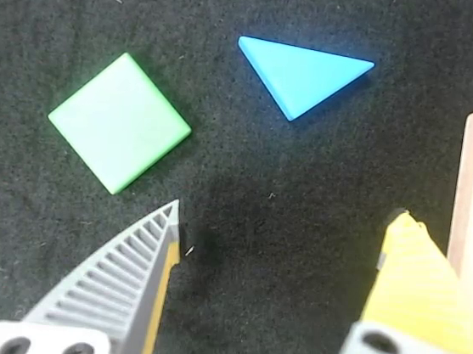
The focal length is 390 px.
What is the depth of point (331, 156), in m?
0.142
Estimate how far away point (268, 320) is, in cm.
14.0
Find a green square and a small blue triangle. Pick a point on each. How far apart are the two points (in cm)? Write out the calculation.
Green square: pixel (119, 122), depth ≈ 13.1 cm
Small blue triangle: pixel (300, 77), depth ≈ 13.3 cm
Offset across the image ≈ 6.4 cm
Depth offset = 13.3 - 13.1 = 0.2 cm
Distance = sqrt(offset across the image^2 + depth offset^2) = sqrt(6.4^2 + 0.2^2) = 6.4 cm
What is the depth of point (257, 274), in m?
0.141
